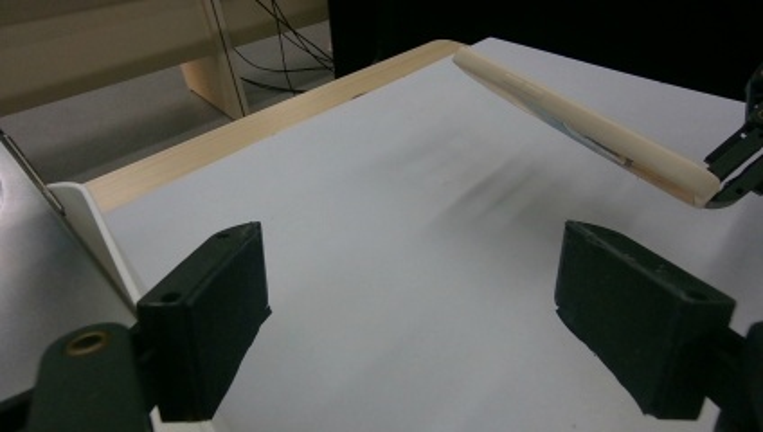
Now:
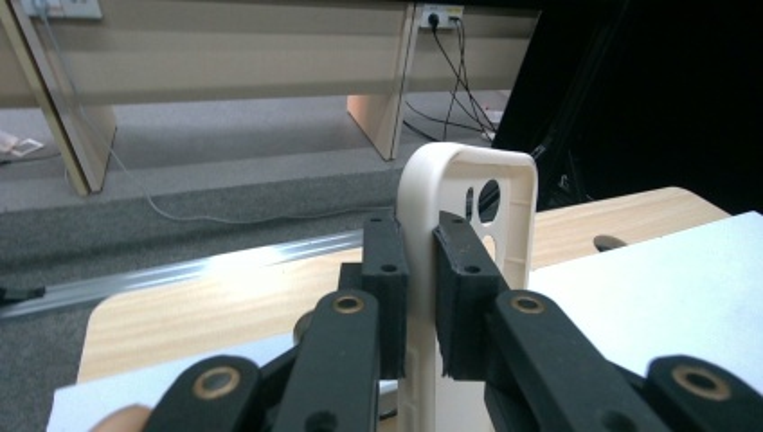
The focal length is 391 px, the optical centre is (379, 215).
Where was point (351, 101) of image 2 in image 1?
[189, 77]
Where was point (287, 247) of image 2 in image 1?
hidden
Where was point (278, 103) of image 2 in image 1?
[109, 103]
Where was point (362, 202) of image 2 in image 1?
hidden
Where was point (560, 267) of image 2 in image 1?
[304, 123]
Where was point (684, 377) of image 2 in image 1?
on the gripper
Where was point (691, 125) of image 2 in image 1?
out of view
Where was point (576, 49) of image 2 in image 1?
out of view
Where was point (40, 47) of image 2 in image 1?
out of view
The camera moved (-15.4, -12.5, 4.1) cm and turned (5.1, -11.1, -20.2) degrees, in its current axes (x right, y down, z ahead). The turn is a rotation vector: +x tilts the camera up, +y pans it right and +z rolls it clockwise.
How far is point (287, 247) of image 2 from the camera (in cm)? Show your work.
Same point in image 1: hidden, so can't triangulate
Estimated depth ≈ 131.7 cm
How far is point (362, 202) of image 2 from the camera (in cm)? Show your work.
Same point in image 1: hidden, so can't triangulate
Estimated depth ≈ 157.0 cm
